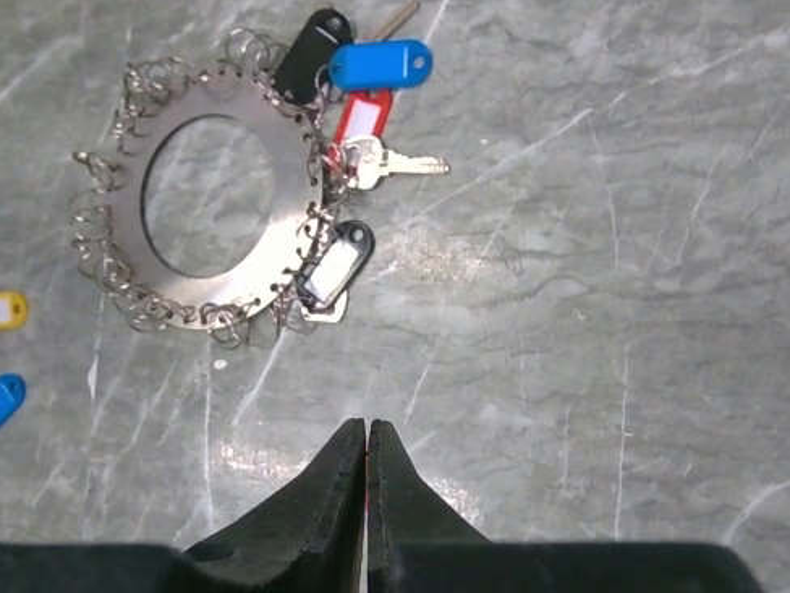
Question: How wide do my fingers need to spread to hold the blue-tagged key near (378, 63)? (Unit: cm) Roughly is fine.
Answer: Width-wise, the blue-tagged key near (378, 63) comes in at 2 centimeters.

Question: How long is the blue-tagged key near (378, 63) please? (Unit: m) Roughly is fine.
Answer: The maximum extent of the blue-tagged key near (378, 63) is roughly 0.05 meters.

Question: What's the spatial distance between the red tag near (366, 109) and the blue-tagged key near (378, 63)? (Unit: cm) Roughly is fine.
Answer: Taking depth into account, the red tag near (366, 109) and the blue-tagged key near (378, 63) are 2 centimeters apart.

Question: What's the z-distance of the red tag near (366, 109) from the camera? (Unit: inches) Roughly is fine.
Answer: The z-distance from the camera to the red tag near (366, 109) is 12 inches.

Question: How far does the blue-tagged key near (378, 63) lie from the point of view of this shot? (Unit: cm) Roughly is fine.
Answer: In this image, the depth of the blue-tagged key near (378, 63) is roughly 30 centimeters.

